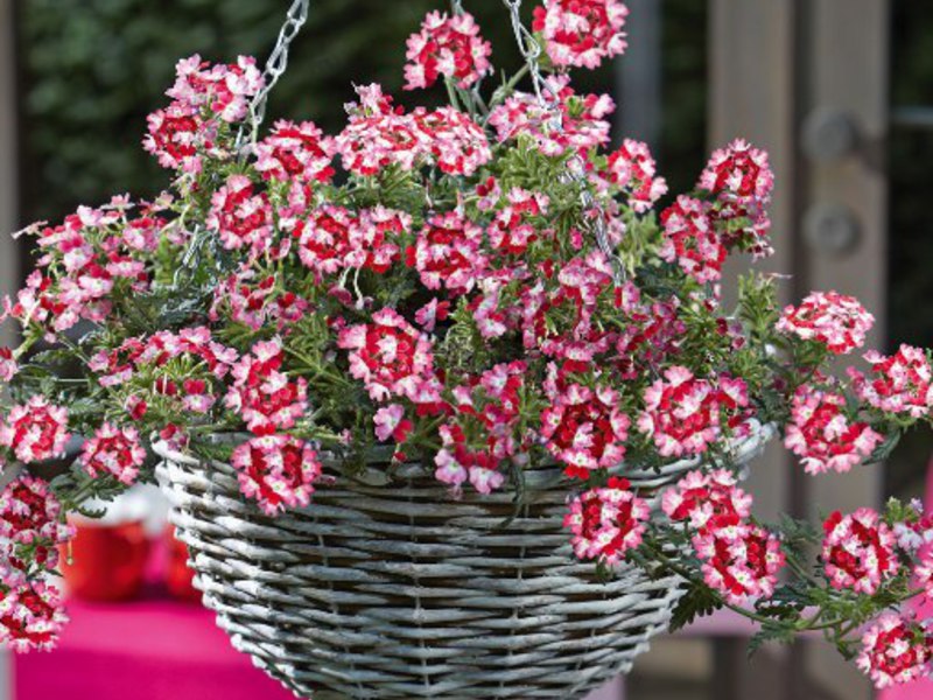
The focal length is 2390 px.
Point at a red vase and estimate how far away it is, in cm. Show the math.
Location: (106, 561)
Edge pixels: (65, 581), (148, 541)
Span in the image = sqrt((148 - 65)^2 + (581 - 541)^2) = 92 px
Physical span: about 8.7 cm
Distance from the camera = focal length * physical span / span in the image = 2390 * 8.7 / 92 = 226.0 cm
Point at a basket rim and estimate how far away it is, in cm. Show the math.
Location: (534, 476)
Edge pixels: (161, 457), (763, 448)
Span in the image = sqrt((763 - 161)^2 + (457 - 448)^2) = 602 px
Physical span: about 33.9 cm
Distance from the camera = focal length * physical span / span in the image = 2390 * 33.9 / 602 = 134.6 cm
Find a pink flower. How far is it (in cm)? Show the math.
Location: (541, 119)
Edge pixels: (489, 118), (608, 121)
Span in the image = sqrt((608 - 489)^2 + (121 - 118)^2) = 119 px
Physical span: about 7.2 cm
Distance from the camera = focal length * physical span / span in the image = 2390 * 7.2 / 119 = 144.6 cm
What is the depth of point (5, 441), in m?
1.378
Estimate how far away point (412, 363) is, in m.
1.313
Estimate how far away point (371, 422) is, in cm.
134.8
